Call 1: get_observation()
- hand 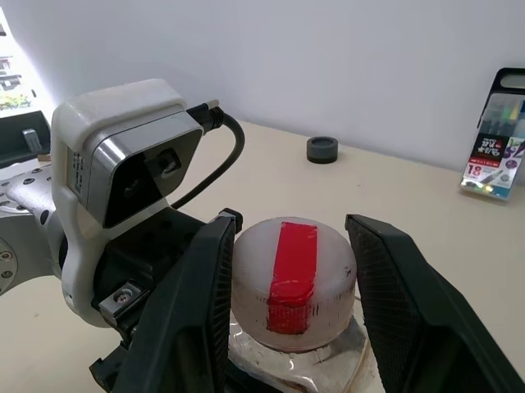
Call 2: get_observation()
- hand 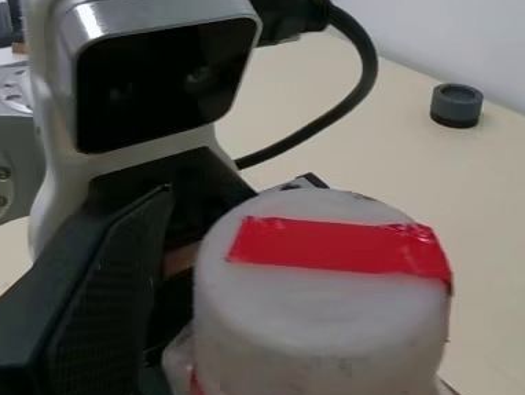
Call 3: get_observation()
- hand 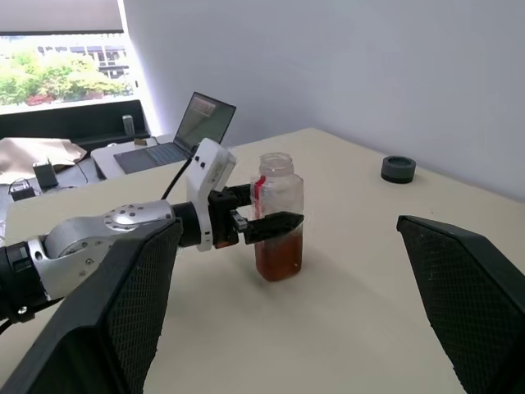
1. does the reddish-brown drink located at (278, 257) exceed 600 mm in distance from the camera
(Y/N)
N
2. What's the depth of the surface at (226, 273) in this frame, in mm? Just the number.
437
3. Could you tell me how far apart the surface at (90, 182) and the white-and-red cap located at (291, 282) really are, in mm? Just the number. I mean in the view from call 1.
79
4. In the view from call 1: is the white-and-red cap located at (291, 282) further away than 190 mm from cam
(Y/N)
N
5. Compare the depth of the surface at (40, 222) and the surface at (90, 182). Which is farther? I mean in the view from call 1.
surface at (40, 222)
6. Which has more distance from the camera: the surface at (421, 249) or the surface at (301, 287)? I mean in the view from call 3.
surface at (301, 287)
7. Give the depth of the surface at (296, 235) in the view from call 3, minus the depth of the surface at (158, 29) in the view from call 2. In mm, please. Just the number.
279
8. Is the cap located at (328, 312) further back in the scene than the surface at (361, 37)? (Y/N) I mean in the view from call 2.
N
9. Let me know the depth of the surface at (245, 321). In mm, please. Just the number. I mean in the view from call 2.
80
